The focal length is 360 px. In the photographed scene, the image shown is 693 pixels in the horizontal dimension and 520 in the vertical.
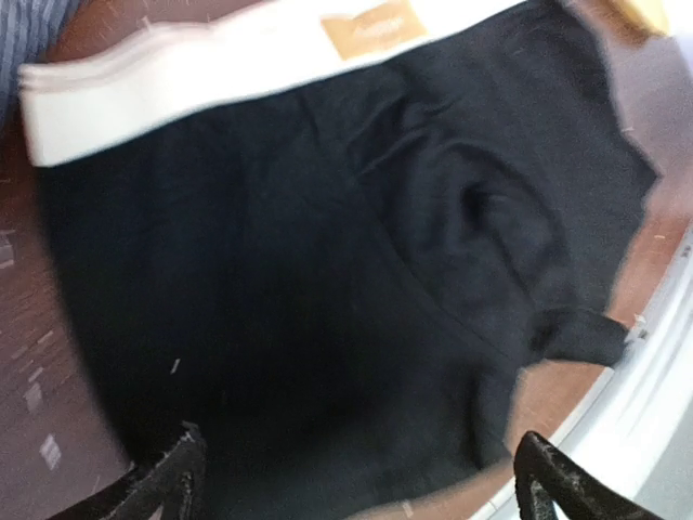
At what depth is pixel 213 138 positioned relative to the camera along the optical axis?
125 mm

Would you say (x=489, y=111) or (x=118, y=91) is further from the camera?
(x=489, y=111)

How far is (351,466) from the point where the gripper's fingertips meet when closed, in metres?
0.055

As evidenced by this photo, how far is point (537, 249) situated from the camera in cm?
17.7

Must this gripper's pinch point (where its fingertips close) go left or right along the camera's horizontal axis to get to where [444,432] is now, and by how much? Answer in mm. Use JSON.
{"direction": "right", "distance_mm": 40}

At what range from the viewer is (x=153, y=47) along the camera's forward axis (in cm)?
11.4

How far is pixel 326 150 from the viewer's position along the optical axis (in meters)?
0.140

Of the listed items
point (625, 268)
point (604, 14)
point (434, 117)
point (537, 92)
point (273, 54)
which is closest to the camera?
point (273, 54)

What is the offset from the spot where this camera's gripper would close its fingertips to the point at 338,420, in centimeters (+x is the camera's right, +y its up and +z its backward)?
(-0.8, -0.8, -4.4)

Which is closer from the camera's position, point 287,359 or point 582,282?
point 287,359

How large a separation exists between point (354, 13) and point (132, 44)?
102mm

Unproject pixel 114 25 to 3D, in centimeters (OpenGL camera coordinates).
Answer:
(-10.5, 10.6, -10.9)

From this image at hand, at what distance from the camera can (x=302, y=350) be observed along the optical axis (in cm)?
13.4

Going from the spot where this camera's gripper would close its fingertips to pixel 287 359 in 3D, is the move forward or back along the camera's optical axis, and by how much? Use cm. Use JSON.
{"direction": "forward", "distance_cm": 3.9}

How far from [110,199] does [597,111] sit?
0.974ft

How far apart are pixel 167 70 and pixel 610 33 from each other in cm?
36.4

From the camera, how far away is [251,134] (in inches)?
5.11

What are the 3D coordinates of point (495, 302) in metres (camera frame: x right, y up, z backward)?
(0.066, -0.015, -0.166)

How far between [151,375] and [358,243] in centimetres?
9.5

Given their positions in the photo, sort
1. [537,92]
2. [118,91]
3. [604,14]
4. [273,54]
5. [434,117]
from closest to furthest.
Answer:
[118,91]
[273,54]
[434,117]
[537,92]
[604,14]

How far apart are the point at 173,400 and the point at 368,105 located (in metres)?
0.143

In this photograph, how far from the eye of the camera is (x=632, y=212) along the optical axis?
218 mm

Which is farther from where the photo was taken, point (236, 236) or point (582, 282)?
point (582, 282)

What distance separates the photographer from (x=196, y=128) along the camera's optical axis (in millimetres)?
123

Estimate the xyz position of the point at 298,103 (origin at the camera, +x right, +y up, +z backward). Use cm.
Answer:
(-2.4, 6.8, -13.6)

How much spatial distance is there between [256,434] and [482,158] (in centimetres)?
16.0

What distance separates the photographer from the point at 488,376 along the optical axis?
0.163 m
